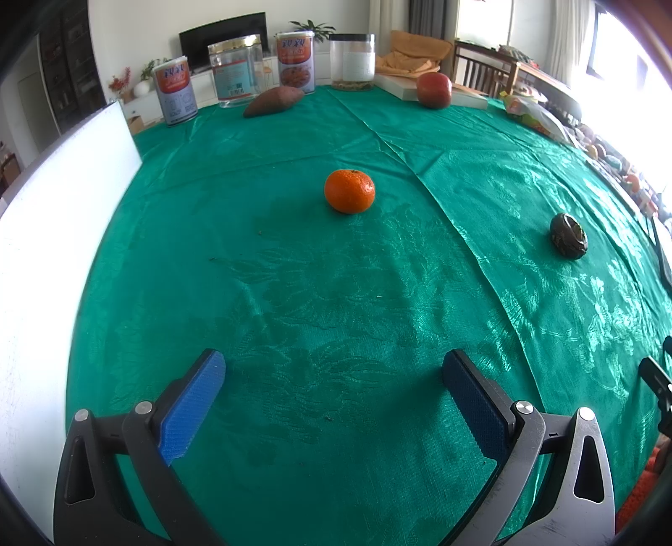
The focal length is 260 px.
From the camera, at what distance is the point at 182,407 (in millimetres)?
71

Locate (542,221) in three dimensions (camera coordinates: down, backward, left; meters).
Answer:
(-0.051, -0.175, -0.191)

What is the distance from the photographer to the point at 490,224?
16.9 cm

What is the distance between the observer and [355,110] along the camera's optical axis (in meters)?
0.305

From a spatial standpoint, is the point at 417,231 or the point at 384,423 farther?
the point at 417,231

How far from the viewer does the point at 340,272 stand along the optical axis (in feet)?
0.469

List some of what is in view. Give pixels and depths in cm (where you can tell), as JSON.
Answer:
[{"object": "orange mandarin", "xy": [349, 190], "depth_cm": 15.4}, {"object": "dark brown wrinkled fruit", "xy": [568, 234]}, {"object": "sweet potato", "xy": [273, 101], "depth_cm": 28.7}, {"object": "red apple", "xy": [434, 90], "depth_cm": 29.6}, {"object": "white board", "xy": [62, 218]}, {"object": "green tablecloth", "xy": [336, 294], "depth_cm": 13.5}]

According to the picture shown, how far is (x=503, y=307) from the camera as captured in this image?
0.418ft

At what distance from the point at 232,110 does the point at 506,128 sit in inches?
18.35

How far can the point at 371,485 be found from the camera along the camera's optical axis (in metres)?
0.080

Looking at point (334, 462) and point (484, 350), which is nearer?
point (334, 462)

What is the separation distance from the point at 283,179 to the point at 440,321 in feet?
0.522

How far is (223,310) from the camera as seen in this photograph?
12.9 cm

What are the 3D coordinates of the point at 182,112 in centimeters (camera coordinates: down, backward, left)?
(-28.1, -31.9, 25.5)

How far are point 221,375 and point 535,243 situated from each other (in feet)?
0.753

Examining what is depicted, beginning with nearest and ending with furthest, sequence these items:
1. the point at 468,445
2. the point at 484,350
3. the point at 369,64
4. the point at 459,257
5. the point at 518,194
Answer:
1. the point at 468,445
2. the point at 484,350
3. the point at 459,257
4. the point at 518,194
5. the point at 369,64

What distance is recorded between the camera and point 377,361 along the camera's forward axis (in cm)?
11.3

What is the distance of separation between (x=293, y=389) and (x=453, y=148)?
0.920 feet
